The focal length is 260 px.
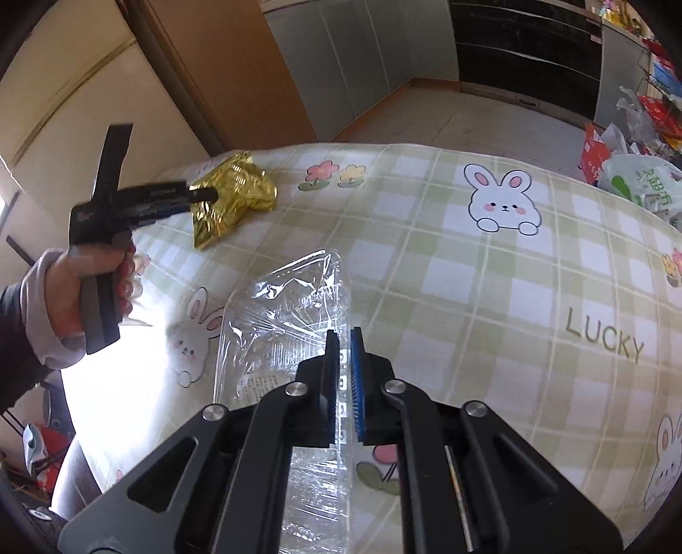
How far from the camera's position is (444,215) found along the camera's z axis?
0.210 meters

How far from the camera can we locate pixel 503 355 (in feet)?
0.459

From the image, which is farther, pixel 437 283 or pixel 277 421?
pixel 437 283

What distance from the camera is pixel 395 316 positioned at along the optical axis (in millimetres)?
177

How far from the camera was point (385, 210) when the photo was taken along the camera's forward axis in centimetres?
23.1

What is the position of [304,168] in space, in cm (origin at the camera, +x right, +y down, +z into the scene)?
(-4.7, -13.1, 30.7)

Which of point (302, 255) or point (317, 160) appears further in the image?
point (317, 160)

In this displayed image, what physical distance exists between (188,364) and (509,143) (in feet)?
4.485

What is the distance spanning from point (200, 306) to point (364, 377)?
21.0cm

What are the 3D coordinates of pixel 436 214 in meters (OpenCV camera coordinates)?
(0.082, -0.051, 0.214)

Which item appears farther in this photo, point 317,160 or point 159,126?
point 159,126

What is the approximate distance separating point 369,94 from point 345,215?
127.6cm

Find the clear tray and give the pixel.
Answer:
(277,324)

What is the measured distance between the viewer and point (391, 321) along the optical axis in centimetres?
17.5

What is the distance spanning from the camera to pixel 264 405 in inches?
2.71

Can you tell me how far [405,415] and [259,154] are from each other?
40.7cm

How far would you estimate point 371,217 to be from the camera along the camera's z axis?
23.1cm

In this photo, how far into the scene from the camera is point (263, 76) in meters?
0.608
